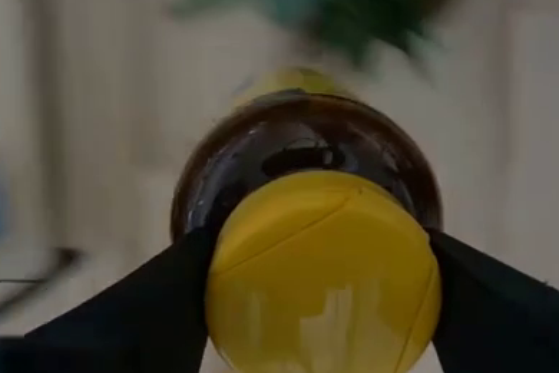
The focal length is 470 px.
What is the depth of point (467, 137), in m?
0.333
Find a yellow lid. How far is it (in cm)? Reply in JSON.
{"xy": [326, 289], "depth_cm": 8.3}
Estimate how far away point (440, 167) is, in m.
0.338
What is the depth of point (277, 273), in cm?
8.2
